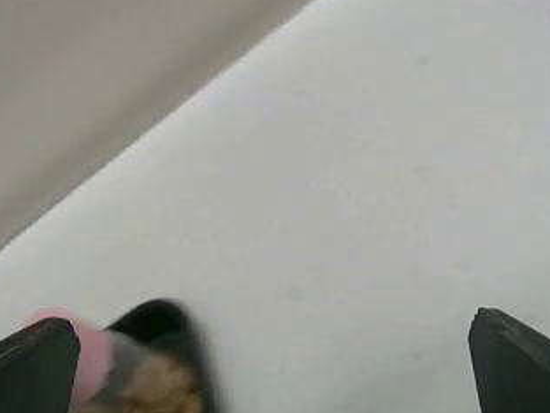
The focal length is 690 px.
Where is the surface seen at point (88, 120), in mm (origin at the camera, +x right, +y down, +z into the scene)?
(-161, -74, 608)

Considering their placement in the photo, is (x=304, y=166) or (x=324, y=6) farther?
(x=324, y=6)

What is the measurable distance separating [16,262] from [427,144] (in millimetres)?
382

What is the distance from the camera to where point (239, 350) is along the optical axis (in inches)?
16.60

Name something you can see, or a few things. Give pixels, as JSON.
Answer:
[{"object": "pink-capped bottle", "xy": [90, 348]}]

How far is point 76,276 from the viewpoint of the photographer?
1.814 ft

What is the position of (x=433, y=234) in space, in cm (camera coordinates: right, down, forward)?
(8.9, 1.6, 38.8)

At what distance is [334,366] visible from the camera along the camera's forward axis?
0.379 metres

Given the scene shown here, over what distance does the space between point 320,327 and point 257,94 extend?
21.9 centimetres

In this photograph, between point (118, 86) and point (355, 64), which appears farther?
point (118, 86)

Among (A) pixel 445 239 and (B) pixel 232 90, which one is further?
(B) pixel 232 90

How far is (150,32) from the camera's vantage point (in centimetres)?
56.7

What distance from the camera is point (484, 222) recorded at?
0.373 meters

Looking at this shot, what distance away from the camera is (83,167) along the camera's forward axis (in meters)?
0.632

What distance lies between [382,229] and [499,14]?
0.164 meters

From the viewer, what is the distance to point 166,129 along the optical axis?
58.9cm

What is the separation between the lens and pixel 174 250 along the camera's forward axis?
502 millimetres

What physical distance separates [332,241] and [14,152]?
12.80 inches
